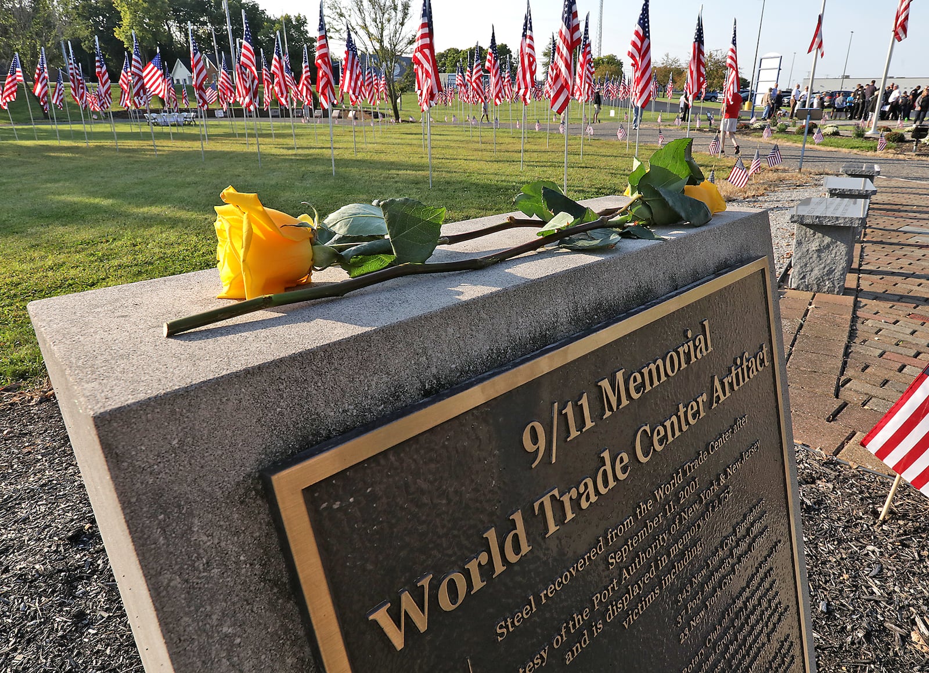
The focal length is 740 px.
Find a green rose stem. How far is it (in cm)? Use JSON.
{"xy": [384, 275], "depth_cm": 50.8}
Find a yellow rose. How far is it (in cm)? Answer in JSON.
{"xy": [260, 248], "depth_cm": 47.1}
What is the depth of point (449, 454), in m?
0.463
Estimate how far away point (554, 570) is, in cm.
53.9
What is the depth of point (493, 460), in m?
0.488
